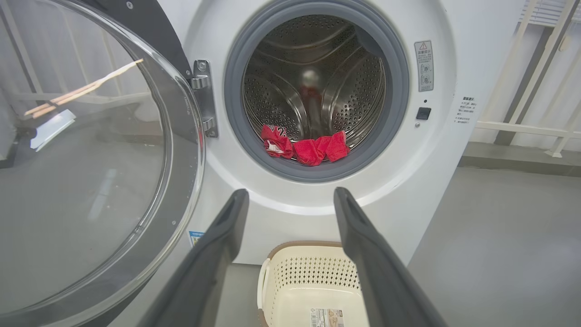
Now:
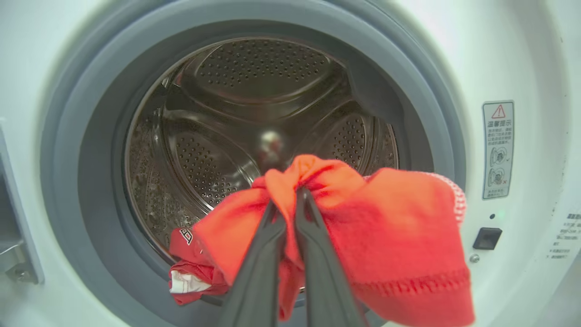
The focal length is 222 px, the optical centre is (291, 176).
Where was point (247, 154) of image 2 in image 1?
[293, 88]
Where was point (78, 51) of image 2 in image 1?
[247, 31]
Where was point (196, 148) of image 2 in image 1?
[258, 86]
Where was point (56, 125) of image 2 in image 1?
[235, 62]
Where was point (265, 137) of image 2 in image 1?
[305, 75]
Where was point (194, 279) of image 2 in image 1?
[277, 147]
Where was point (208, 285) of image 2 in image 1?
[282, 151]
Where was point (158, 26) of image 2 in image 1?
[278, 20]
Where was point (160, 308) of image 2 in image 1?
[265, 154]
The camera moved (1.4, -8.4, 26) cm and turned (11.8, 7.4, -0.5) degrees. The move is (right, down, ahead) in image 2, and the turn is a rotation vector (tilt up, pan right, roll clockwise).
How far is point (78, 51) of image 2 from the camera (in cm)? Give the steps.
Same point in image 1: (247, 31)
Lens distortion: too large to triangulate
Estimated depth ≈ 13.2 cm
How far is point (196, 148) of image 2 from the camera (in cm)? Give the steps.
Same point in image 1: (258, 86)
Lens distortion: small
With the camera's turn undone = (258, 86) rotated by (-11.8, -7.4, 0.5) degrees = (231, 134)
Shift in x = 231 - 196 = 35 px
Pixels from centre = 231 - 291 = -60 px
Depth = (focal length · move right - pixels from centre · move ahead) / shift = (222 · 1.4 - (-60) · 26) / 35 = (310.8 - (-1560)) / 35 = 1870.8 / 35 = 53.5 cm
